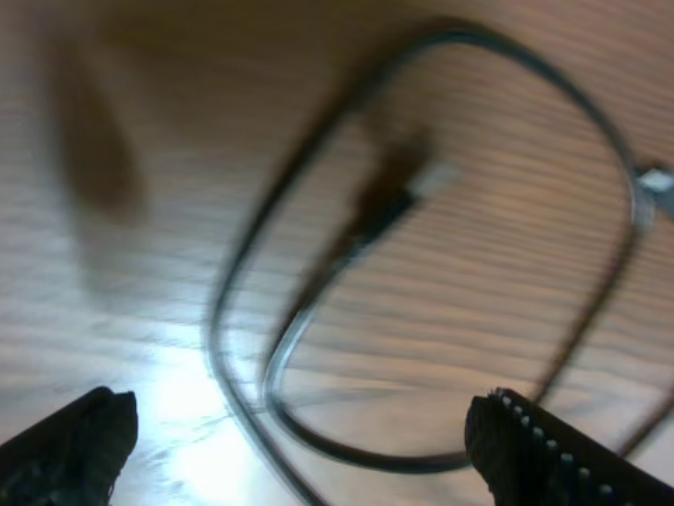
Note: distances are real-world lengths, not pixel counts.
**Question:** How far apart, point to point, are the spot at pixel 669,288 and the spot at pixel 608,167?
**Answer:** roughly 7.3 centimeters

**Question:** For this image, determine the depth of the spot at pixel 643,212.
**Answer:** roughly 18.8 centimeters

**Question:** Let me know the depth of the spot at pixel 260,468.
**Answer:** roughly 17.0 centimeters

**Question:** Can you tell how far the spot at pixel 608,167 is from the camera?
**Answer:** roughly 17.5 centimeters

